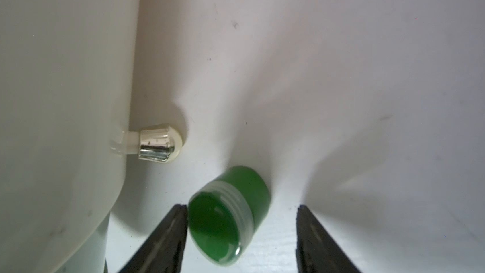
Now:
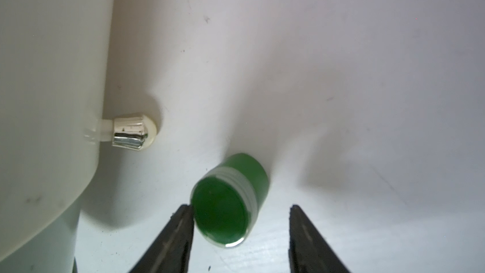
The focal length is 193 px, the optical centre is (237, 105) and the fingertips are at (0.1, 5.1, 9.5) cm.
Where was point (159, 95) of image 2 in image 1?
[185, 105]
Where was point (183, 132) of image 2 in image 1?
[210, 146]
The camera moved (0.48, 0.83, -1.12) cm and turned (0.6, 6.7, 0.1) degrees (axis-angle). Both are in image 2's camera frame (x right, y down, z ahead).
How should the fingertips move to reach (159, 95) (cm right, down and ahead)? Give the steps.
Same point in image 1: (185, 105)
Lens distortion: small
With the camera's turn undone = (185, 105) rotated by (-0.6, -6.7, -0.1) degrees = (160, 107)
Parallax in y = 107 − 95 = 12 px
Pixels from centre = 107 − 105 = 2 px
Depth = (focal length × move down − pixels from centre × move ahead) / parallax = (193 × 0.83 − 2 × (-1.12)) / 12 = (160.19 − (-2.24)) / 12 = 162.43 / 12 = 13.5 cm
Right of the camera = (x − centre x) × depth / focal length = (159 − 237) × 13.5 / 193 = -5.5 cm
Down from the camera = (y − centre y) × depth / focal length = (95 − 105) × 13.5 / 193 = -0.7 cm
Offset = (right, down, depth) − fingertips = (-5.5, -0.7, 13.5) − (0.1, 5.1, 9.5) = (-5.6, -5.8, 4.0) cm
Between the fingers? no
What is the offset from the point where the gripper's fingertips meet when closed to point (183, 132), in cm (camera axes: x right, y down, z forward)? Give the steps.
Same point in image 1: (210, 146)
Lens distortion: small
With the camera's turn undone = (210, 146) rotated by (-0.6, -6.7, -0.1) degrees = (186, 149)
Parallax in y = 149 − 132 = 17 px
Pixels from centre = 149 − 105 = 44 px
Depth = (focal length × move down − pixels from centre × move ahead) / parallax = (193 × 0.83 − 44 × (-1.12)) / 17 = (160.19 − (-49.28)) / 17 = 209.47 / 17 = 12.3 cm
Right of the camera = (x − centre x) × depth / focal length = (183 − 237) × 12.3 / 193 = -3.4 cm
Down from the camera = (y − centre y) × depth / focal length = (132 − 105) × 12.3 / 193 = 1.7 cm
Offset = (right, down, depth) − fingertips = (-3.4, 1.7, 12.3) − (0.1, 5.1, 9.5) = (-3.5, -3.4, 2.8) cm
Between the fingers? no
